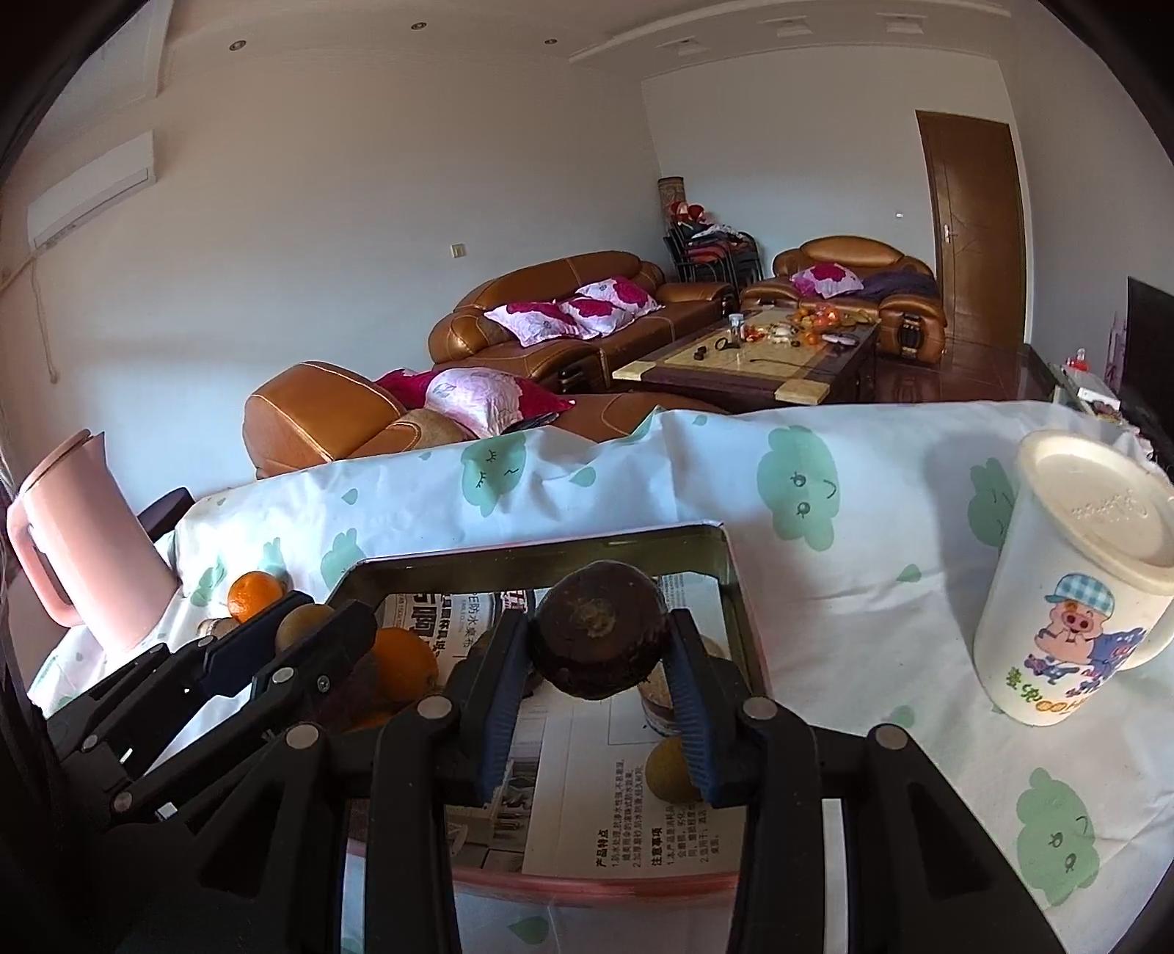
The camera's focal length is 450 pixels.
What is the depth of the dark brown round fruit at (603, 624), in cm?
12.0
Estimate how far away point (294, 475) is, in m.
0.319
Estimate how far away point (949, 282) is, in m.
2.588
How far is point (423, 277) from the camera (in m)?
2.344
